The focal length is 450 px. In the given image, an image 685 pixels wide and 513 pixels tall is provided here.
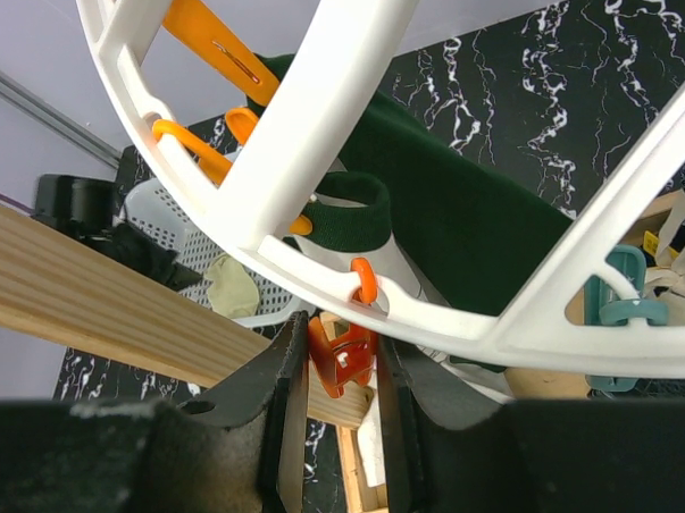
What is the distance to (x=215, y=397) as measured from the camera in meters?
0.081

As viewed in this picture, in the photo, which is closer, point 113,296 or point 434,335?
point 434,335

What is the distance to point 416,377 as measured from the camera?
91mm

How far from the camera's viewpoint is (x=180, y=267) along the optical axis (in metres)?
0.576

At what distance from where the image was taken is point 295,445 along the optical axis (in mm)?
102

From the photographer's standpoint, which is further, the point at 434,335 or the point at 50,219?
the point at 50,219

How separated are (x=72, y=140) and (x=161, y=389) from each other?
57.7 centimetres

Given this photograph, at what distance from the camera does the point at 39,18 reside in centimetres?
71.5

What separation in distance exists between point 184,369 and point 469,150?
487 mm

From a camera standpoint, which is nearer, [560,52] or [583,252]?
[583,252]

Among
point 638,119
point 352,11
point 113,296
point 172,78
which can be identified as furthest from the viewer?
point 172,78

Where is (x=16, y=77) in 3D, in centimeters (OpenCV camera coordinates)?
(-59.6, -32.7, 82.1)

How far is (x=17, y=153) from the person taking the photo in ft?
2.688

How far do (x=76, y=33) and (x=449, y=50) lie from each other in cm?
60.5

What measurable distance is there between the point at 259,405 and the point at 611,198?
85mm

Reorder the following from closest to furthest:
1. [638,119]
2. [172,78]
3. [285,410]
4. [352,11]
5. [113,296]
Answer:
[285,410] < [352,11] < [113,296] < [638,119] < [172,78]

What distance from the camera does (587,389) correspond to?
430mm

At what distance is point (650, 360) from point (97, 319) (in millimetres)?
217

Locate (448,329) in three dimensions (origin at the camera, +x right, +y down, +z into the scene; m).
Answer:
(0.026, 0.018, 0.108)

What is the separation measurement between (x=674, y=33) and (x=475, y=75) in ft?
0.789

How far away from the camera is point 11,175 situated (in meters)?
0.803

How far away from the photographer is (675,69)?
0.527 metres

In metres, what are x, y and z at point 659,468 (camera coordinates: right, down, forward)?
(0.023, 0.015, 0.031)
